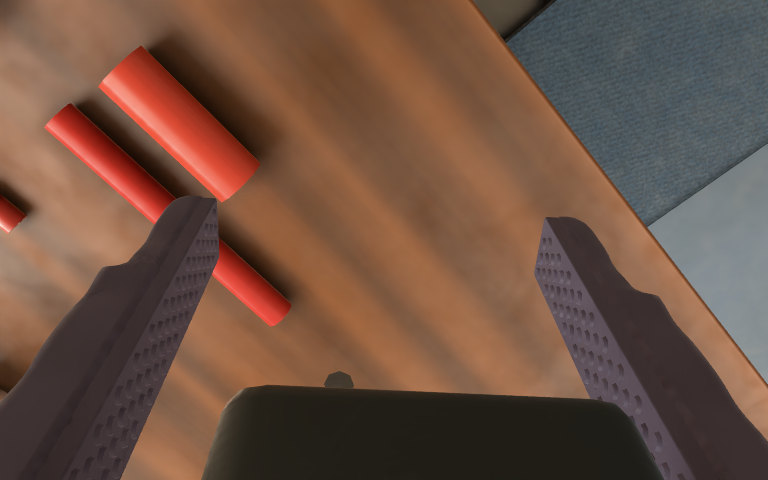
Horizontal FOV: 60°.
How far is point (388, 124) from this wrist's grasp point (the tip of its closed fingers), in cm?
15.0

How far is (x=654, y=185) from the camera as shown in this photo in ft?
3.591

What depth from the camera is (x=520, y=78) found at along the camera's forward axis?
30.1 cm

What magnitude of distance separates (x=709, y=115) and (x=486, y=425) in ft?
3.728

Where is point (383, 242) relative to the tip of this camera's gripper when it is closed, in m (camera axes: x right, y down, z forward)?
(0.001, 0.002, 0.167)

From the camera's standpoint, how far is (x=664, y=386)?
10.6cm

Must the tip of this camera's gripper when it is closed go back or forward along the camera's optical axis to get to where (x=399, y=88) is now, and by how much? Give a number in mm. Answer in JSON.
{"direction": "forward", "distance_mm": 133}

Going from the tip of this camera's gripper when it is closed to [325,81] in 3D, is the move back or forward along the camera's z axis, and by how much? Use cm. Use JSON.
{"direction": "forward", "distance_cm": 13.1}

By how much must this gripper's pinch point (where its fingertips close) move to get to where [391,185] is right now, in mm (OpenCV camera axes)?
(5, -26, 154)

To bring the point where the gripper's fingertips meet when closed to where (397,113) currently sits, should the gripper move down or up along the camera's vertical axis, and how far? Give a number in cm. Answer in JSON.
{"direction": "up", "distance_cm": 5.8}

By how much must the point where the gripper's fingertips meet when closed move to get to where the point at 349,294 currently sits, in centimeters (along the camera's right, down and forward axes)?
(-1.7, 2.9, 18.0)

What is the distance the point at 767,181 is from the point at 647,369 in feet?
3.756

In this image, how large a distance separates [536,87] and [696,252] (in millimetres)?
967

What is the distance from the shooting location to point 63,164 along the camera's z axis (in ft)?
1.035

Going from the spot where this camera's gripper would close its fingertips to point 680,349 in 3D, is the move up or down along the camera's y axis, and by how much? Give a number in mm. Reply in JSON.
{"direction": "down", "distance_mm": 20}

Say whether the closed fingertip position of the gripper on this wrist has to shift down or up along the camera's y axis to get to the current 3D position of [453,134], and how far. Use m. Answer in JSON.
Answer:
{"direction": "up", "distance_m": 0.049}

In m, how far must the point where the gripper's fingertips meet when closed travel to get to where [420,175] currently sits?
0.156

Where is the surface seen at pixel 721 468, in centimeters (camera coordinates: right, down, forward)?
(4.5, 3.1, 9.0)

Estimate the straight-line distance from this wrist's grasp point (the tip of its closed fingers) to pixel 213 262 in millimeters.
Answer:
42

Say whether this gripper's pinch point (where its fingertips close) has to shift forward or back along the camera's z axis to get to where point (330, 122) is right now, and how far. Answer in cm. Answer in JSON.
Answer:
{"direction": "forward", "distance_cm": 14.0}
